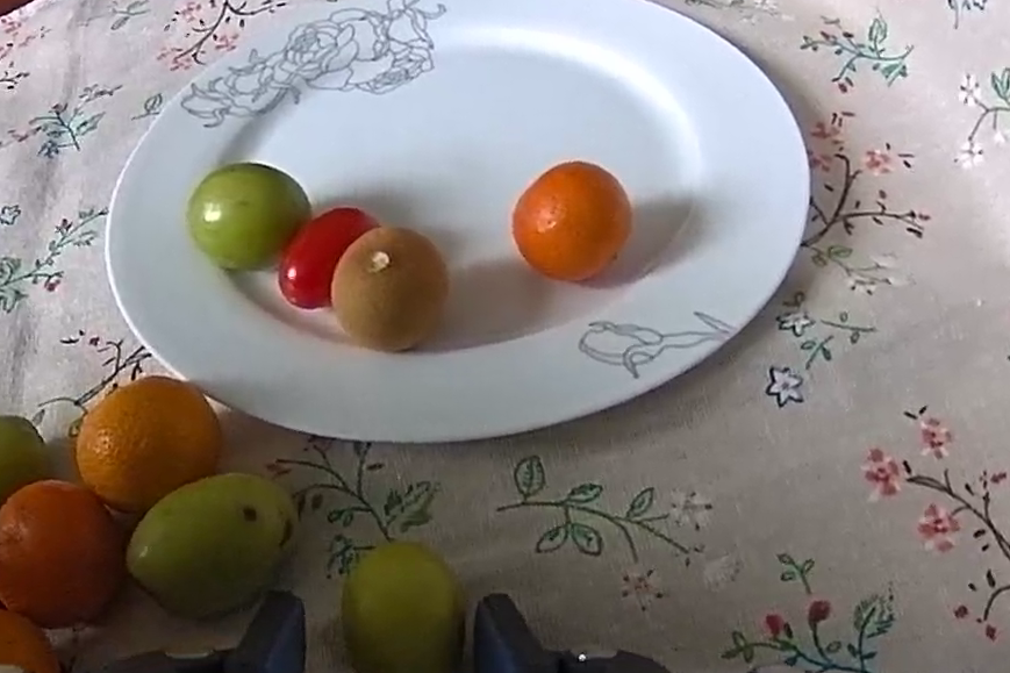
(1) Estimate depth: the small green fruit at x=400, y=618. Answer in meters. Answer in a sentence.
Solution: The small green fruit at x=400, y=618 has a depth from the camera of 0.155 m.
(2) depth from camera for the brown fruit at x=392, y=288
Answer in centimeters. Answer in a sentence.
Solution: The estimated depth of the brown fruit at x=392, y=288 from the camera is 19.2 cm.
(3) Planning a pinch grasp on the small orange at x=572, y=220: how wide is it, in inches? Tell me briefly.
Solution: The small orange at x=572, y=220 measures 1.2 in across.
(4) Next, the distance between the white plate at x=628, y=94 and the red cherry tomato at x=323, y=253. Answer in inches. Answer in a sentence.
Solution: Going straight from the white plate at x=628, y=94 to the red cherry tomato at x=323, y=253 covers 4.6 in.
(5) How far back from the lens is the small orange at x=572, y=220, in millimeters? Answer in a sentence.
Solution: From where the picture was taken, the small orange at x=572, y=220 is about 196 mm away.
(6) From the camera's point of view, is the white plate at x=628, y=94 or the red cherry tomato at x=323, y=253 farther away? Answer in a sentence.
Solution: Looking at the red cherry tomato at x=323, y=253 and the white plate at x=628, y=94, the one further back is the white plate.
